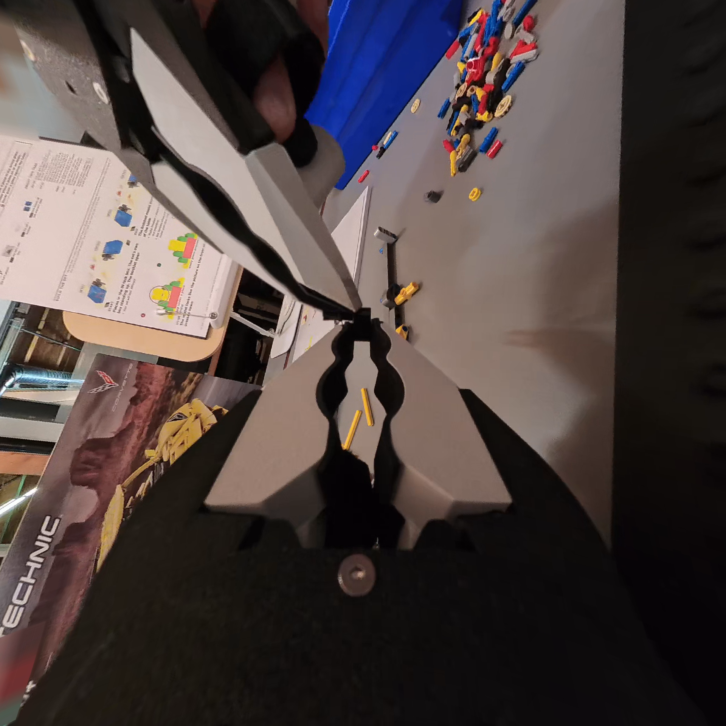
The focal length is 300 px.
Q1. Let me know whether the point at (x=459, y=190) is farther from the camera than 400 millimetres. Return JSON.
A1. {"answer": false}

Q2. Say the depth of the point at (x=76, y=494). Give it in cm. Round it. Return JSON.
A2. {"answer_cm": 37}

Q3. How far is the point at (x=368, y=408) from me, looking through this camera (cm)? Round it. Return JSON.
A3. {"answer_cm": 26}

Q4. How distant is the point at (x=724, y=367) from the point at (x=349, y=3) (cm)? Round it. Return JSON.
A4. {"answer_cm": 41}

